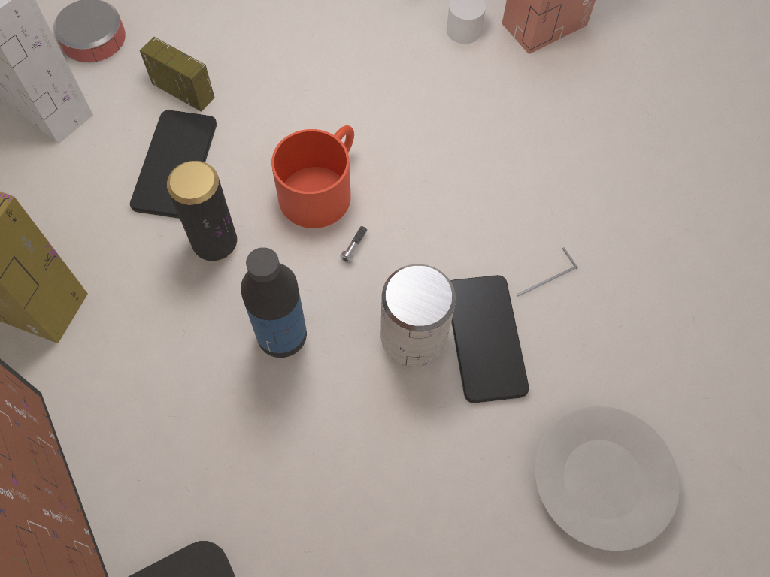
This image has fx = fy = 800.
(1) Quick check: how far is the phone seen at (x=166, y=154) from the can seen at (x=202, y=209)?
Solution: Roughly 19.6 cm in a straight line.
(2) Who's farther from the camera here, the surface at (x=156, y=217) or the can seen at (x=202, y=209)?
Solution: I'd go with the surface at (x=156, y=217).
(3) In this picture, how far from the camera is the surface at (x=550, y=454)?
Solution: Its depth is about 82.5 cm.
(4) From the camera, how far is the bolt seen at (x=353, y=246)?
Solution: Close to 92.8 cm.
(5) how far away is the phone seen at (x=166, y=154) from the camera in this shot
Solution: It's about 98.4 cm away.
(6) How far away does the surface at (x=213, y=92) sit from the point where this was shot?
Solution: 102.2 cm.
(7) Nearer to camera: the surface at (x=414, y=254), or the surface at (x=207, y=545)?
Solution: Closer: the surface at (x=207, y=545)
